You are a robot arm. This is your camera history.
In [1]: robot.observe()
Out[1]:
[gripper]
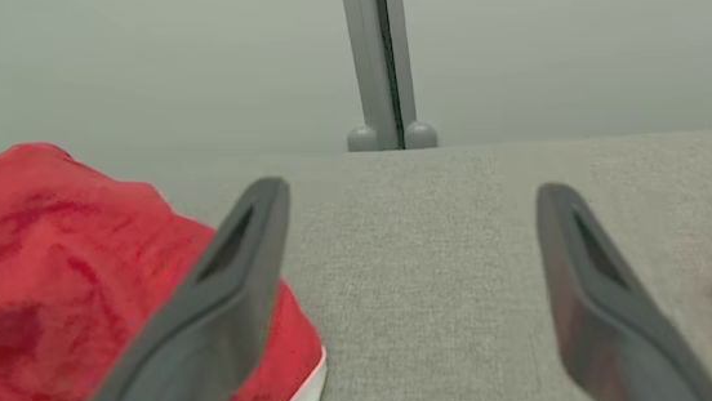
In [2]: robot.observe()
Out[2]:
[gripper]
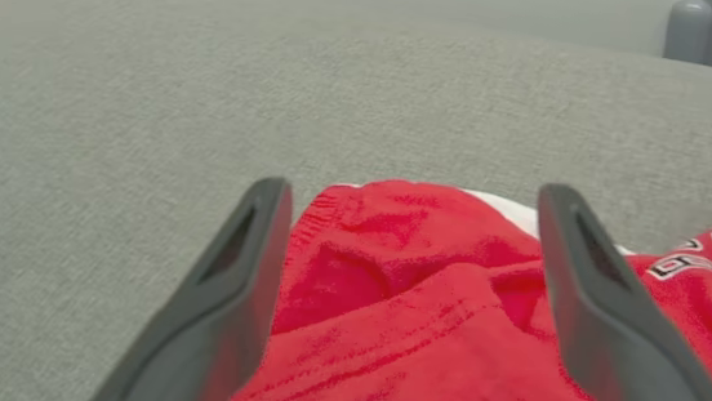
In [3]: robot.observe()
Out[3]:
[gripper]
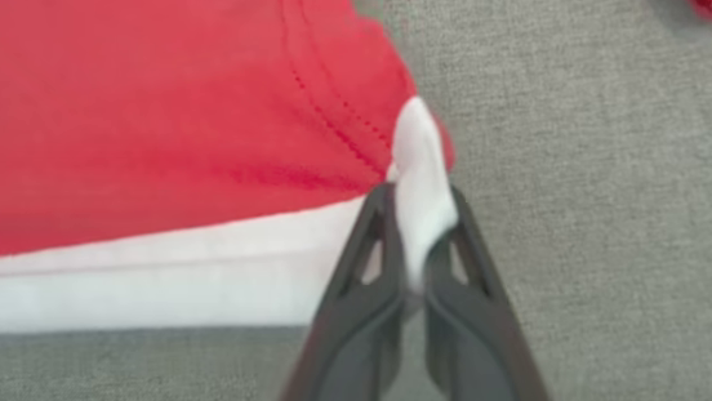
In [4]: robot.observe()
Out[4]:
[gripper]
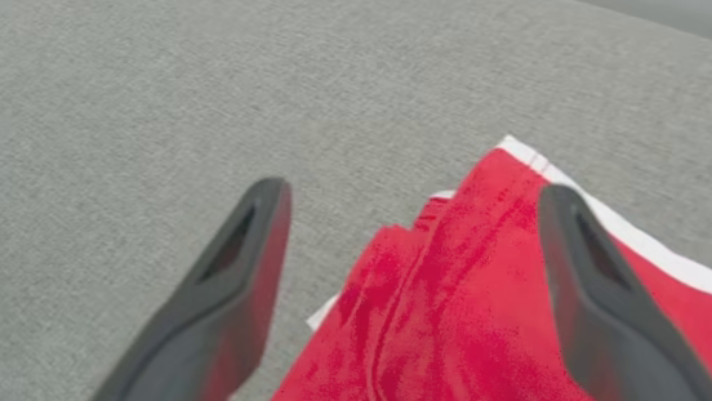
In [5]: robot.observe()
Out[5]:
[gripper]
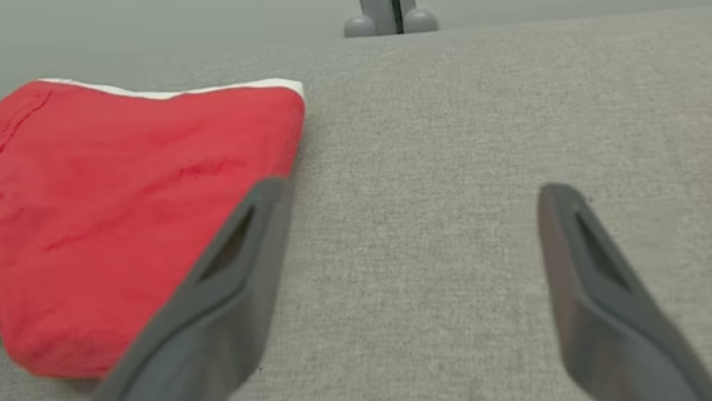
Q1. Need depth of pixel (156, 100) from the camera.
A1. Somewhere near 33 cm.

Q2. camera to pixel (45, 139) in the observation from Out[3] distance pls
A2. The camera is 20 cm from pixel (45, 139) in the observation from Out[3].

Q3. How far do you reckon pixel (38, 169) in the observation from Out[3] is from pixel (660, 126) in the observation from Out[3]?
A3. It comes to 19 cm.

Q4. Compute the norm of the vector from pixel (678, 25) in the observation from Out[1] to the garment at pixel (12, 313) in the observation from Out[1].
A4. The distance is about 64 cm.

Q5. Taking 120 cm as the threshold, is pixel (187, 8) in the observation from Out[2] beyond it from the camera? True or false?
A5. False.

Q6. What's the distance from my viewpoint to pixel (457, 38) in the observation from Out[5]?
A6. 42 cm.

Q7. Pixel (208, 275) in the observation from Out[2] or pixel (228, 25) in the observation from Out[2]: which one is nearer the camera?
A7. Closer: pixel (208, 275) in the observation from Out[2]

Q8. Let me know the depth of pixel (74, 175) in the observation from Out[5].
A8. It's about 28 cm away.

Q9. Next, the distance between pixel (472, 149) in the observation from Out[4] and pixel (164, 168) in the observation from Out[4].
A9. 14 cm

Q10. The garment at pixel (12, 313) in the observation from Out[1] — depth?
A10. 24 cm, roughly.

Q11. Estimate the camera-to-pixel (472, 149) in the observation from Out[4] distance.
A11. Pixel (472, 149) in the observation from Out[4] sits about 26 cm away.

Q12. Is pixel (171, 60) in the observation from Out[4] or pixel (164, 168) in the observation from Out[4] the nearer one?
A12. Pixel (164, 168) in the observation from Out[4].

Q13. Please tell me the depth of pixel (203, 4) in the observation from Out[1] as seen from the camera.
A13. It's roughly 71 cm from the lens.

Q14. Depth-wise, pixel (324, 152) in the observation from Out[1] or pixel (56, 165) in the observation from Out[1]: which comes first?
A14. It looks like pixel (56, 165) in the observation from Out[1] is nearer.

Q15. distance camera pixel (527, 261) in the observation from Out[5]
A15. 24 cm.

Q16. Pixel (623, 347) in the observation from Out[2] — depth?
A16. About 7 cm.

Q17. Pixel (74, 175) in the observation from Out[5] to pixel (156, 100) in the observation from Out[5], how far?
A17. Estimated: 6 cm.

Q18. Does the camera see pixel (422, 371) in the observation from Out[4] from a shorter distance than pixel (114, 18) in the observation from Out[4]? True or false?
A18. True.

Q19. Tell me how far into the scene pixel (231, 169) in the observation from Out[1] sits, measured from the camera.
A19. I'd say 48 cm.

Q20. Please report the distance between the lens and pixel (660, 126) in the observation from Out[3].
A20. It's about 18 cm away.

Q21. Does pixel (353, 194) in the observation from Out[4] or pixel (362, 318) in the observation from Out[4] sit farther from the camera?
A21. Pixel (353, 194) in the observation from Out[4] is further.

